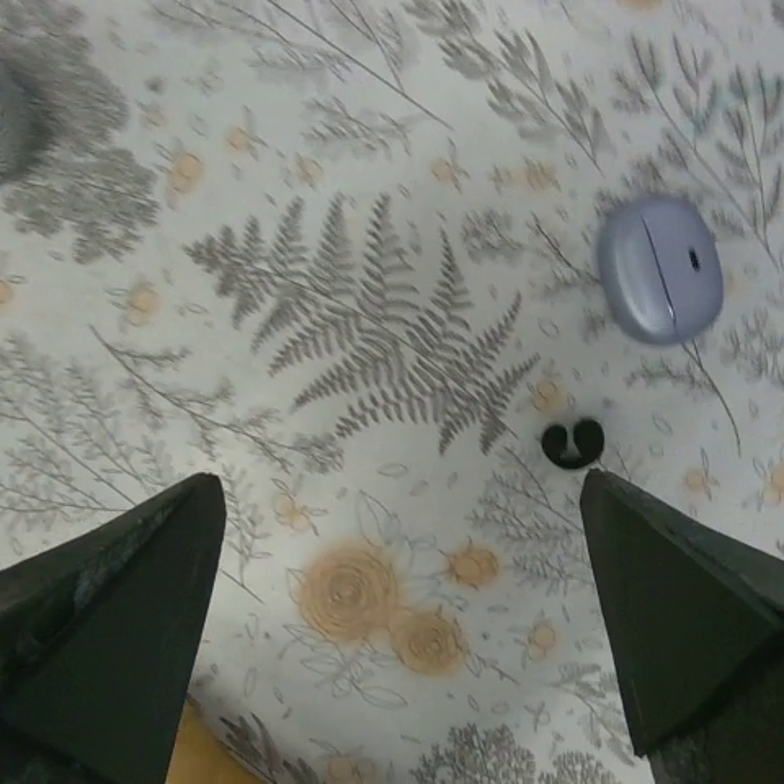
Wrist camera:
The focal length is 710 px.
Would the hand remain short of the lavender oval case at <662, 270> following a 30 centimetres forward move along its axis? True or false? false
